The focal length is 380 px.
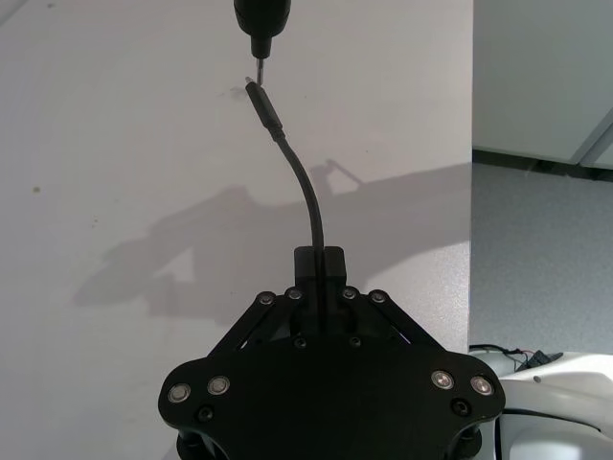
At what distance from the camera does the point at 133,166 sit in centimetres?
31.1

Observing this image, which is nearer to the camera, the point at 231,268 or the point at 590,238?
the point at 231,268

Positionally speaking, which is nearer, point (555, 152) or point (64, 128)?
point (64, 128)

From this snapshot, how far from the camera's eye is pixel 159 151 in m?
0.318

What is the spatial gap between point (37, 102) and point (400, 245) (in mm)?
353

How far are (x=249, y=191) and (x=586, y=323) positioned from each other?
3.624 ft

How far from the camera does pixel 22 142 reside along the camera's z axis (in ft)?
1.073

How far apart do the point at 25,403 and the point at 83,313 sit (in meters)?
0.060

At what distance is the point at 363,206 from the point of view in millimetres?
278

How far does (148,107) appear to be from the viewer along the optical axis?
34.4 cm

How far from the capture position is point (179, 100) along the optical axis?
348mm

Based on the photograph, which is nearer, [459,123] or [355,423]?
[355,423]

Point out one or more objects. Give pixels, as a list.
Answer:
- cord [308, 192]

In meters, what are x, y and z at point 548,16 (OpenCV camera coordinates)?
(0.527, -0.466, 0.810)

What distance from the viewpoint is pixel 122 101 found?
1.145ft

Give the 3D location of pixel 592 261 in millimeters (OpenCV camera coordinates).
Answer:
(832, 85, 1082)

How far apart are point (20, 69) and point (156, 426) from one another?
1.202ft

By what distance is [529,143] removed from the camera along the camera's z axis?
3.683 ft
